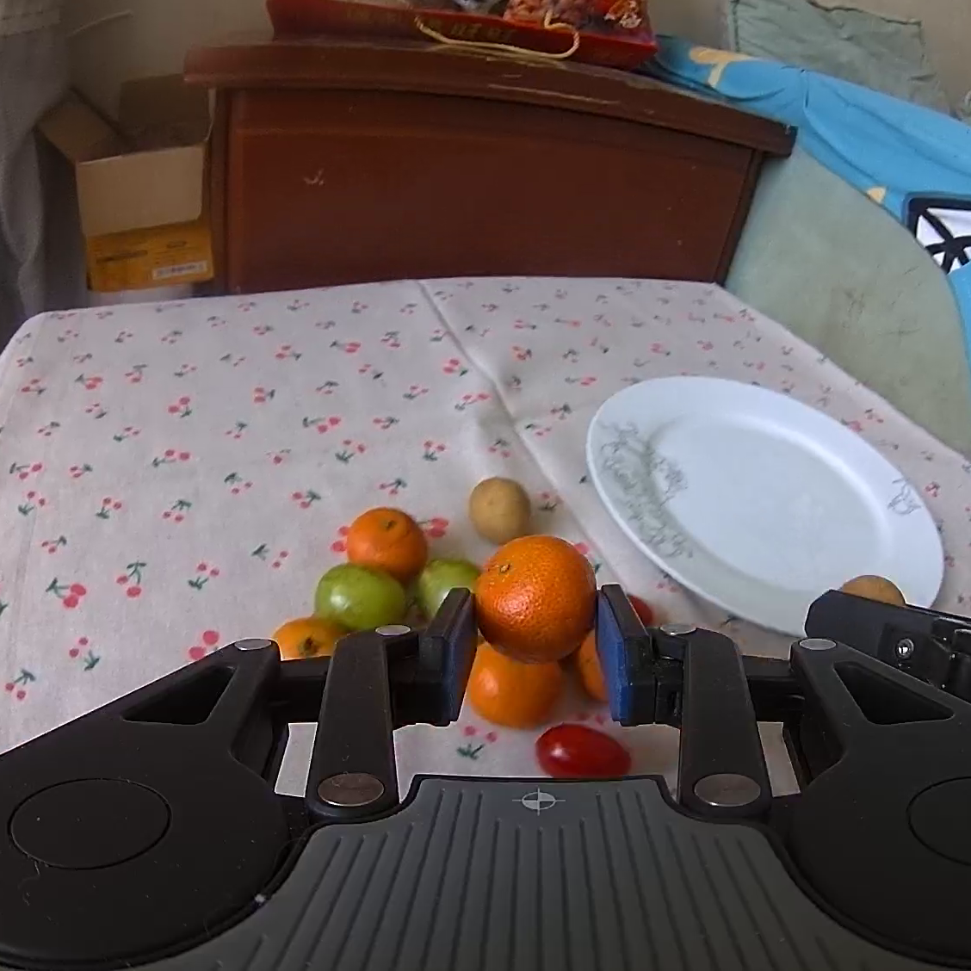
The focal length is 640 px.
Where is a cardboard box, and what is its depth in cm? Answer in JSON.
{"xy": [140, 188], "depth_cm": 44.9}
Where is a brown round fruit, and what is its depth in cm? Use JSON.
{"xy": [499, 509], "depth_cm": 26.2}
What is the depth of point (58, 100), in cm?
42.4
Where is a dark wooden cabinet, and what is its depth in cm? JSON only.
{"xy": [472, 171], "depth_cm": 44.1}
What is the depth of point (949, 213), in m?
0.368
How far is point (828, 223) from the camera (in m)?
0.480
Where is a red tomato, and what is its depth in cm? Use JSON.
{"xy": [584, 750], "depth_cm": 18.4}
